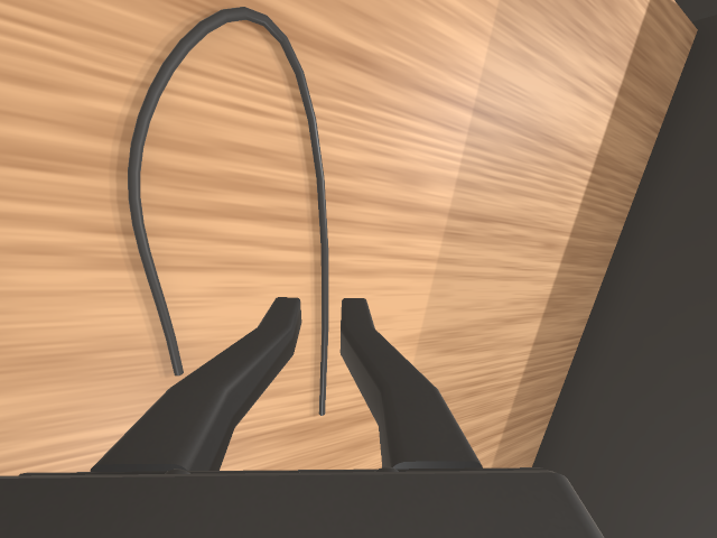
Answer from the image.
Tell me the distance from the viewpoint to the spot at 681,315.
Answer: 38.1 centimetres.
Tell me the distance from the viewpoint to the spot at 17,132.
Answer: 13.9 centimetres.
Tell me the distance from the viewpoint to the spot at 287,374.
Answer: 24.5 centimetres.
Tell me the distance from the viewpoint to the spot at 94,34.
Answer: 14.1 centimetres.
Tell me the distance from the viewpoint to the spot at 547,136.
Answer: 30.5 centimetres.
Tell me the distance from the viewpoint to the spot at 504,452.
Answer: 47.1 centimetres.
